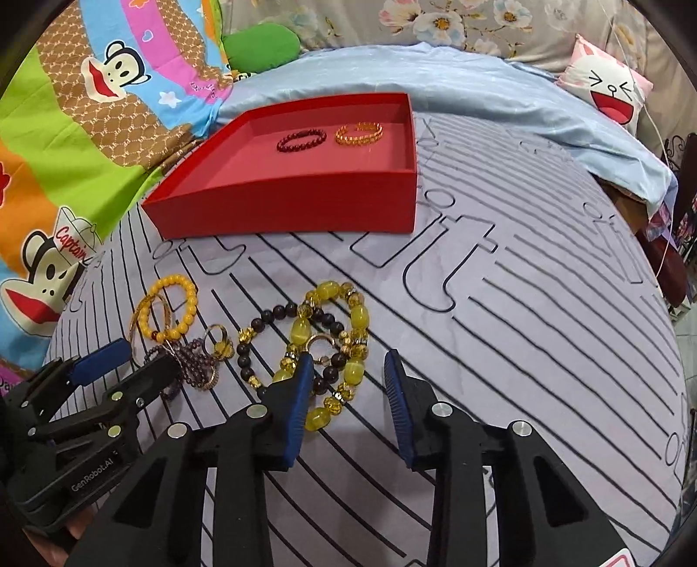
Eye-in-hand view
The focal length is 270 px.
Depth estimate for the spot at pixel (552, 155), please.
Around 25.5 cm
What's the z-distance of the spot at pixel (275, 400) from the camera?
Around 8.5 cm
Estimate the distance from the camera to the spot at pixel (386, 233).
Around 18.9 cm
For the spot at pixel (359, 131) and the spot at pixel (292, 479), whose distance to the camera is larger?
The spot at pixel (359, 131)
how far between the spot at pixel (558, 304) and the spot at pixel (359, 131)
Around 30.1 cm
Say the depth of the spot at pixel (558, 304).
Around 13.7 cm
